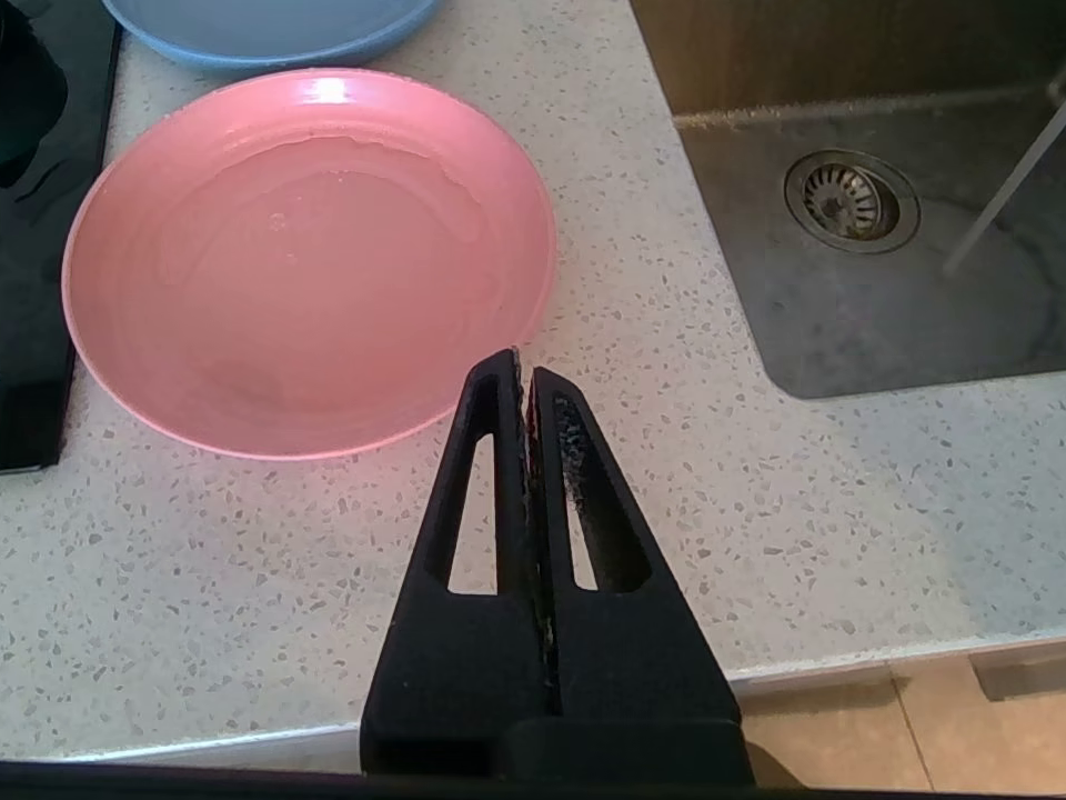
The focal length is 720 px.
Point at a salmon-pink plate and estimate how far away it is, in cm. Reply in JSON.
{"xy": [307, 290], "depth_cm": 32.6}
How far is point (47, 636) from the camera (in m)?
0.26
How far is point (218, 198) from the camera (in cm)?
34.8
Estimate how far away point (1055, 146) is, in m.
0.63
